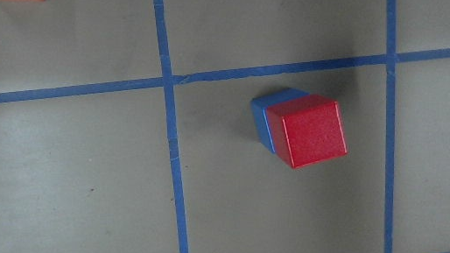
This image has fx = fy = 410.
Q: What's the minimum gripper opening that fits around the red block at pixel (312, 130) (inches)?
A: 2.4
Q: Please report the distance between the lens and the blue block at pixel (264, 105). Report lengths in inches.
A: 15.4
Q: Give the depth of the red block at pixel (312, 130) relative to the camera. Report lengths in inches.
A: 13.4
